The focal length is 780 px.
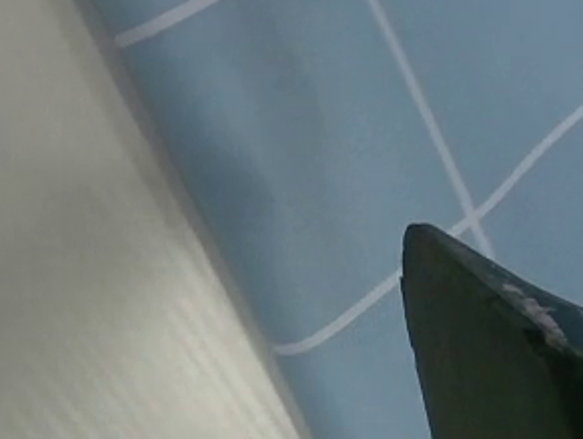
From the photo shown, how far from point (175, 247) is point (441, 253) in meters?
0.075

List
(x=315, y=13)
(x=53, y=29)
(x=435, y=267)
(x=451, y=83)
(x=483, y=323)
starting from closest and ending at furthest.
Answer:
(x=483, y=323)
(x=435, y=267)
(x=53, y=29)
(x=315, y=13)
(x=451, y=83)

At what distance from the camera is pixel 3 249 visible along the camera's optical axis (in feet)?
0.543

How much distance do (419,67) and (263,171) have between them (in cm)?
5.3

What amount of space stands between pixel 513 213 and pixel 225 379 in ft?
0.305

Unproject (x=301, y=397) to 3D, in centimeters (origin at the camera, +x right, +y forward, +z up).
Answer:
(0.2, 20.0, -4.3)

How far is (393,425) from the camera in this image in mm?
209

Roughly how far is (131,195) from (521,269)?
113 mm

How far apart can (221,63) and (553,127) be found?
108 mm

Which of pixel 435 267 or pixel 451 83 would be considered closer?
pixel 435 267

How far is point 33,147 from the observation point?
0.166 meters

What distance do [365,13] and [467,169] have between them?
51 millimetres

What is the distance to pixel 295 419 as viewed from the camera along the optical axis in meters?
0.206

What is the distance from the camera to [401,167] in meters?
0.204

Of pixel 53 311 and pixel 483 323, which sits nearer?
pixel 483 323

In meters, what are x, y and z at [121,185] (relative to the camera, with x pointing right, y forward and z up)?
(-0.039, 0.177, 0.008)

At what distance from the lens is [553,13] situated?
231mm

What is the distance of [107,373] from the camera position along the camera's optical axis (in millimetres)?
180

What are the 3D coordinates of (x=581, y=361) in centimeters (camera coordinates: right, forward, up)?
(3.0, 8.8, -1.5)

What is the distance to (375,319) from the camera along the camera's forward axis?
20.3 cm

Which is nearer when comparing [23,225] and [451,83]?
[23,225]

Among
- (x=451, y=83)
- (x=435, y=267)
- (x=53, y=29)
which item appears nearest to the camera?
(x=435, y=267)

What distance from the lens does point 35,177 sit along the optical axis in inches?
6.57
